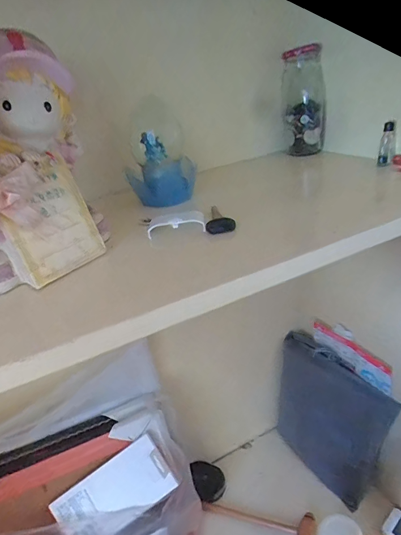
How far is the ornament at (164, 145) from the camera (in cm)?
43.5
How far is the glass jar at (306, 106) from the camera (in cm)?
52.2
